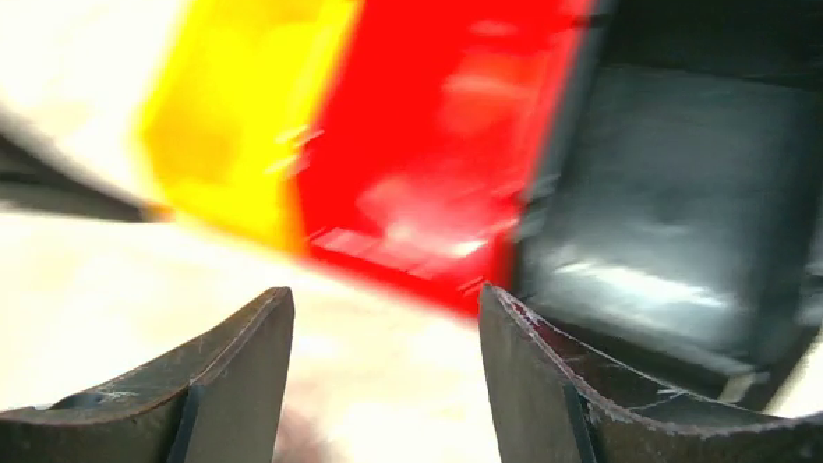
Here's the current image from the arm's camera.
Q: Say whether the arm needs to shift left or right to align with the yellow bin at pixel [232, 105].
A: left
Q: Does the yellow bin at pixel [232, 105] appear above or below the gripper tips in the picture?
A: above
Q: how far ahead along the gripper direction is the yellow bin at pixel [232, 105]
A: 231 mm
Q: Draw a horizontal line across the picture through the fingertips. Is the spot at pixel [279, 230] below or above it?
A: above
